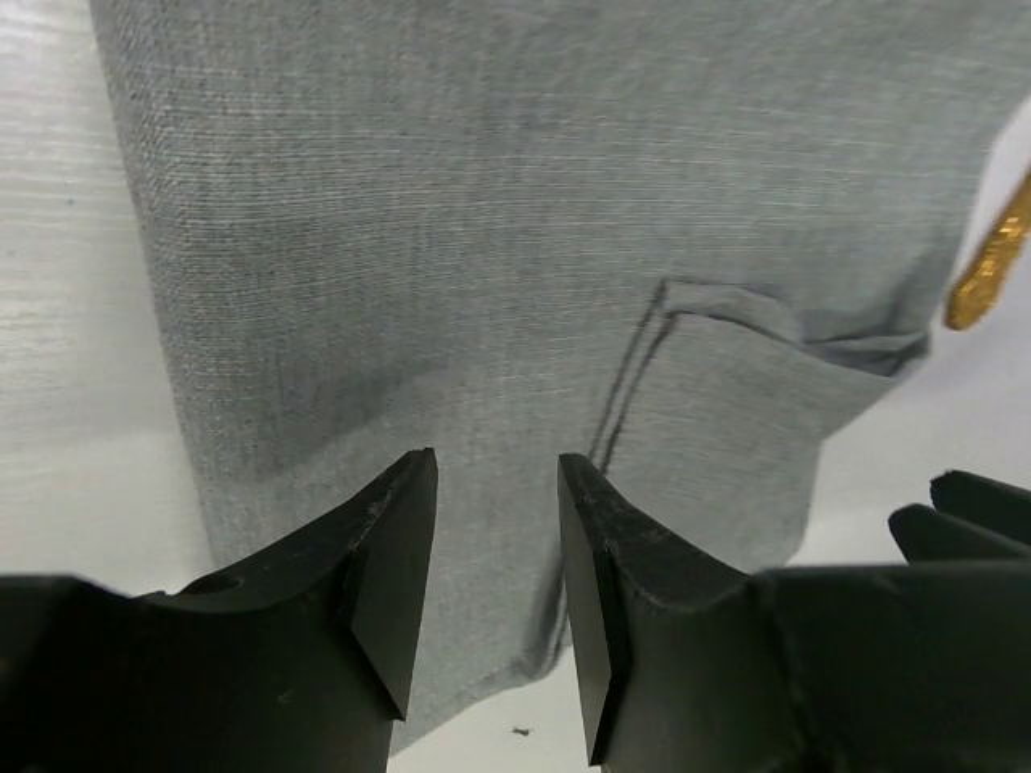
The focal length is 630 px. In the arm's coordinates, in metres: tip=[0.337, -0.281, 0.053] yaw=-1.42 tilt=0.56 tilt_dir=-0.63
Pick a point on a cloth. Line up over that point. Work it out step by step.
Cloth: at (503, 234)
Going straight down, the gripper lands at: (446, 395)
Gap right in the image ≈ 0.018 m
Gap up in the image ≈ 0.045 m
Image right, in the arm's axes = (cos(yaw), sin(yaw)) = (cos(-1.42), sin(-1.42)) = (0.150, -0.989)
Image up, in the arm's axes = (-sin(yaw), cos(yaw)) = (0.989, 0.150)
Move = gap right · image right + gap up · image up = 0.018 · (0.150, -0.989) + 0.045 · (0.989, 0.150) = (0.047, -0.011) m
Goal = tip + move = (0.337, -0.281) + (0.047, -0.011) = (0.384, -0.292) m
Length of the move = √(0.047² + (-0.011)²) = 0.048 m
Already lined up (within 0.02 m)? 0.048 ≥ 0.02, so no
